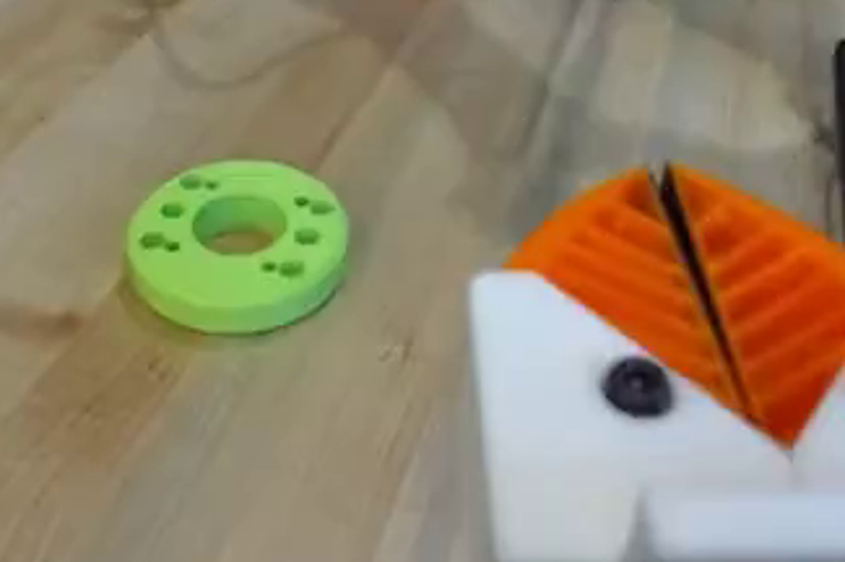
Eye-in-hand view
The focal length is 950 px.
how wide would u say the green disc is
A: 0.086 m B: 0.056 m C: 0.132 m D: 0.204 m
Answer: A: 0.086 m
